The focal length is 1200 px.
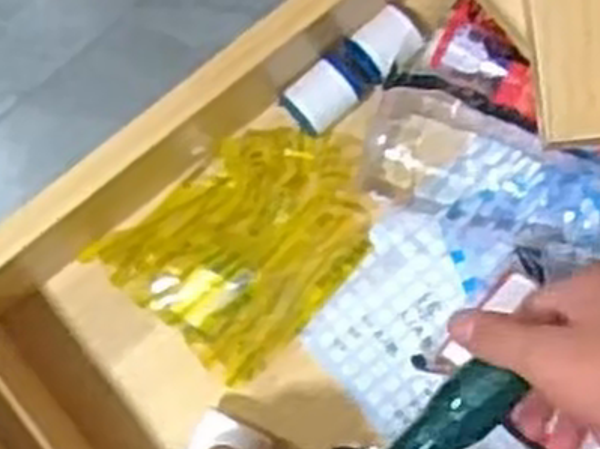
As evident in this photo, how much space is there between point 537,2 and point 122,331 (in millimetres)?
273

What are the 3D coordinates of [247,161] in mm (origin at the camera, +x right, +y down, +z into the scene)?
(-28, -33, 625)

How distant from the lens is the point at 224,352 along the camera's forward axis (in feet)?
1.992

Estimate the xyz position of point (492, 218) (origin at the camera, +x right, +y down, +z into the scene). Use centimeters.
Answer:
(9.9, -0.3, 62.6)

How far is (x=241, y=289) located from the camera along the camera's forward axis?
0.592 m

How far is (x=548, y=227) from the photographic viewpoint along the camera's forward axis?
0.619 meters

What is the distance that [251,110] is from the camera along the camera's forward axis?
62.3cm

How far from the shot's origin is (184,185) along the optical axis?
62.2cm

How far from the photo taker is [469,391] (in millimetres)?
533

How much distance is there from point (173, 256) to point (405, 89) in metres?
0.146

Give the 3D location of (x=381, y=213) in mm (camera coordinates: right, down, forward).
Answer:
(42, -5, 625)

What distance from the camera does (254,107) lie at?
62.2cm

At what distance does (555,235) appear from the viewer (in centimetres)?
61.8

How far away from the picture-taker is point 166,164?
0.626 meters
